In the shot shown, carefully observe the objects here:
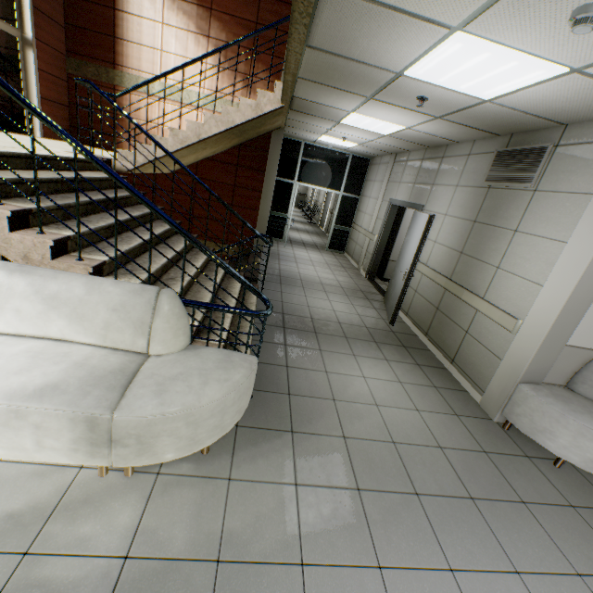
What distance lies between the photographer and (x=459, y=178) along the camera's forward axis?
16.5 ft

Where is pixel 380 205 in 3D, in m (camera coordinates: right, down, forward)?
(2.33, -2.53, 8.23)

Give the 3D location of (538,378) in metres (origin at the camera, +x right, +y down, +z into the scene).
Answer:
(2.71, 0.92, 3.31)

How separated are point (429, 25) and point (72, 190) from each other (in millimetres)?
3876

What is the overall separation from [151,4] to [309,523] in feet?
31.4

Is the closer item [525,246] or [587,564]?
[587,564]

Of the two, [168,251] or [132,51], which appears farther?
[132,51]

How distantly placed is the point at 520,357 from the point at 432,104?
10.3 ft

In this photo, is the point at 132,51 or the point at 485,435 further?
the point at 132,51

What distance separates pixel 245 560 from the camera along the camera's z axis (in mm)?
1744

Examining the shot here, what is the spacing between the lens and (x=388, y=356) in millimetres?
4430

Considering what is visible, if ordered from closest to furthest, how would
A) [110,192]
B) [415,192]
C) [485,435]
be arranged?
[485,435]
[110,192]
[415,192]

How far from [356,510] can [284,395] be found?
4.07 feet

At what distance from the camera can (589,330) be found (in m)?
3.15

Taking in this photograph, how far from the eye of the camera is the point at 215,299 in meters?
4.10

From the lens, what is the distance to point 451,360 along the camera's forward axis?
4.43 m

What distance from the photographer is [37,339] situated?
2176mm

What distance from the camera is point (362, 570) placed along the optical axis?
71.9 inches

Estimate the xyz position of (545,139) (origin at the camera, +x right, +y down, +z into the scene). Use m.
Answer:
(2.96, -1.87, 3.52)

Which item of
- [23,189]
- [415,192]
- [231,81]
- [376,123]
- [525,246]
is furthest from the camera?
[231,81]

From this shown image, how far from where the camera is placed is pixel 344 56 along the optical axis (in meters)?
2.93

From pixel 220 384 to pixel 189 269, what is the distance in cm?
226

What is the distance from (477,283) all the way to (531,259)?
2.65ft
